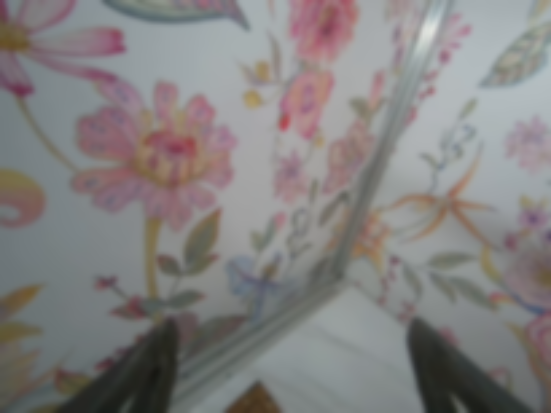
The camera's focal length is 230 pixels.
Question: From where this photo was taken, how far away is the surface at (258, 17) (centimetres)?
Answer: 24.1 cm.

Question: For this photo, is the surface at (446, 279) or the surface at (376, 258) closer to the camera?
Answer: The surface at (446, 279).

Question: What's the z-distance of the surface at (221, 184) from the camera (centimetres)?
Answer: 30.3 cm.

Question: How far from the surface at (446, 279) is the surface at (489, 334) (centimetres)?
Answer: 11.5 cm.

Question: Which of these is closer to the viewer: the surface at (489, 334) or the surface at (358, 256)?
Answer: The surface at (489, 334).

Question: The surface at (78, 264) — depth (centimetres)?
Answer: 23.7 cm.

